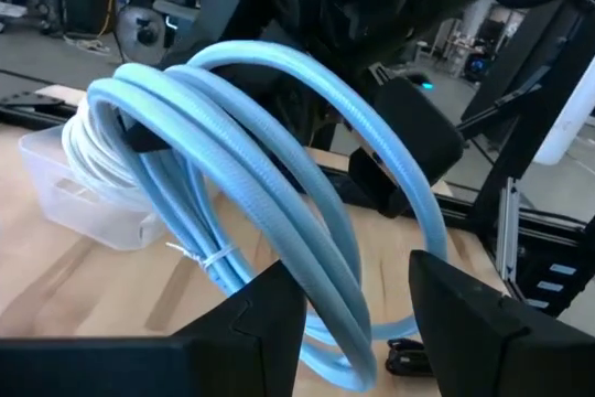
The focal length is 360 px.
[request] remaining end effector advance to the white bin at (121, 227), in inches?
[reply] 8.7 inches
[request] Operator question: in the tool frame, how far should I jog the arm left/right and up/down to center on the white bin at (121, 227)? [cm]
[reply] left: 21.3 centimeters, down: 8.8 centimeters
